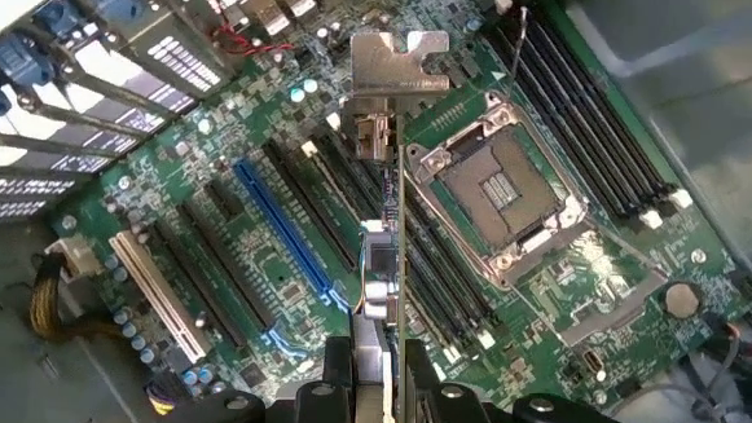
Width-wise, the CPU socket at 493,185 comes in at 0.075 m.
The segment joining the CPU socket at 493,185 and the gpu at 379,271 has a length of 0.170 m.
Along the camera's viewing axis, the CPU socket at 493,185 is 0.295 m out.
